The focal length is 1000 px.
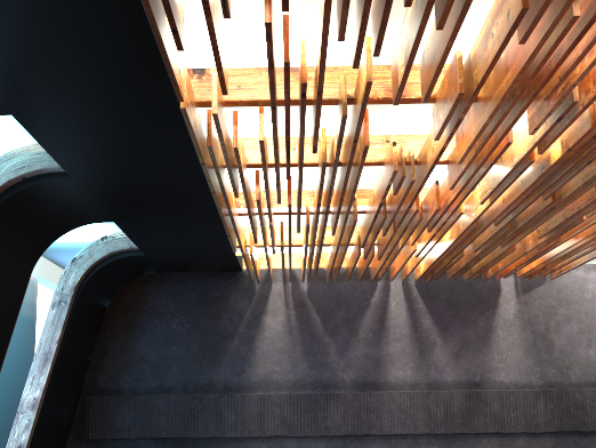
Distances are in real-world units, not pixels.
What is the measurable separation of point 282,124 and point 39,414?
408cm

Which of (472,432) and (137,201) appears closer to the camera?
(137,201)

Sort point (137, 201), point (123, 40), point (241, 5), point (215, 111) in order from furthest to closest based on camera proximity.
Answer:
point (137, 201), point (241, 5), point (215, 111), point (123, 40)

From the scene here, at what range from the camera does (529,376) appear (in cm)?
1109

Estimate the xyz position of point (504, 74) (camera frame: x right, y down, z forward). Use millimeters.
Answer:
(918, -665, 4440)

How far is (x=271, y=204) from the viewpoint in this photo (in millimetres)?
7051

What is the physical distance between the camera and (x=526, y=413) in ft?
36.1

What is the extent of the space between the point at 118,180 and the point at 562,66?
3265 millimetres

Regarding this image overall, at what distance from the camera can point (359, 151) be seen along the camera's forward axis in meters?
5.72

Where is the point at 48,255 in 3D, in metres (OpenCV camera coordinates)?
(-3.26, 0.40, 13.12)

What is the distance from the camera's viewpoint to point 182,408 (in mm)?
10988

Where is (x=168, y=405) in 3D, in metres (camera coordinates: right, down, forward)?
(-1.40, 1.94, 10.99)

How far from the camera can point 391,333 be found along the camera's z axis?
1116 cm

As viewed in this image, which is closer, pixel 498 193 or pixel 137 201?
pixel 498 193

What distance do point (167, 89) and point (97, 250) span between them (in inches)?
205

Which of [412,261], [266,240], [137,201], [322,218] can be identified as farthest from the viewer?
[412,261]

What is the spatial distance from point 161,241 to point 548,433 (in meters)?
4.85

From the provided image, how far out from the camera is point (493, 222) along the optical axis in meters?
7.57

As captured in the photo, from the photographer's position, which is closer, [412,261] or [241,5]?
[241,5]

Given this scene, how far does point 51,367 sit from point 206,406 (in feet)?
6.85

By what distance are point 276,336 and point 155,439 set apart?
1.69 meters

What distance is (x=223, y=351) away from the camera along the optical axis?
1112cm

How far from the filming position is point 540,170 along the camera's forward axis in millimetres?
6026
